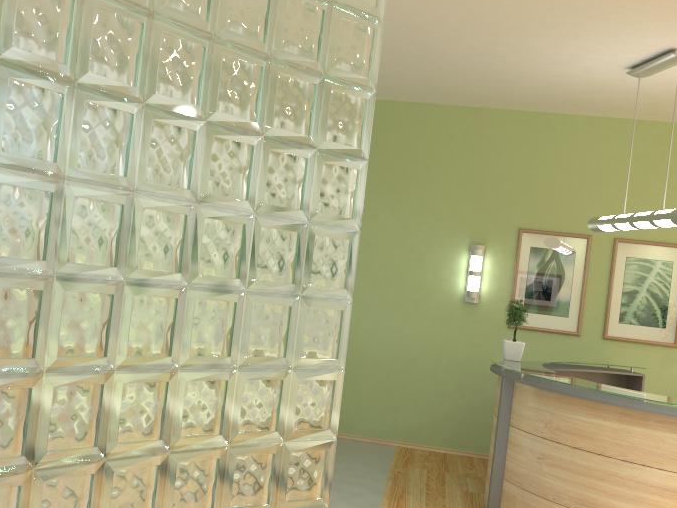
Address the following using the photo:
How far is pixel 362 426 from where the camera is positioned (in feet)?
29.8

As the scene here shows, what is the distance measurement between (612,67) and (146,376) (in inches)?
232

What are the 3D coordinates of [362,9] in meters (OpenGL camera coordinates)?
(0.07, 0.68, -2.50)

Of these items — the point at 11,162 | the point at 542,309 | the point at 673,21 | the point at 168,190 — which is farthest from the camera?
the point at 542,309

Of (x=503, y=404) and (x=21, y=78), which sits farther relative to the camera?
(x=503, y=404)

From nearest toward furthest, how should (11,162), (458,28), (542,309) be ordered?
(11,162)
(458,28)
(542,309)

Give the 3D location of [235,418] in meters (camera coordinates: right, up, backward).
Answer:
(-0.26, -0.42, -2.26)

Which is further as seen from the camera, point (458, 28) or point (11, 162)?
point (458, 28)

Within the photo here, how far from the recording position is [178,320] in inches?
82.5

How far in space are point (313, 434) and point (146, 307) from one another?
0.70 m

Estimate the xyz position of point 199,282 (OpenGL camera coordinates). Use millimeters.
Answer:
(-338, -69, -2138)

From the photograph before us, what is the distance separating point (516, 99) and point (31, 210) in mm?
7309

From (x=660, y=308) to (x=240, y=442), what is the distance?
734 cm

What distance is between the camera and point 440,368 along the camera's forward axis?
901 centimetres

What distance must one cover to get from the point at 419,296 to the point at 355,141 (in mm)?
6637

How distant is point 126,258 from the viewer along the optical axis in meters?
1.95

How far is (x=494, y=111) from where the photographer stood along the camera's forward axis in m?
9.05

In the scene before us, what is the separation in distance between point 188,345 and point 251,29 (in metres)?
0.80

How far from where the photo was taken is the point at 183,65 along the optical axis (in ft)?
6.74

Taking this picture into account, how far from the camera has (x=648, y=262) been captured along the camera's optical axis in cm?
883

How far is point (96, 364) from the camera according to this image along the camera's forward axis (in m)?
1.90

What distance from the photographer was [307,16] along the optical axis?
236cm

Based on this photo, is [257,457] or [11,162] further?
[257,457]
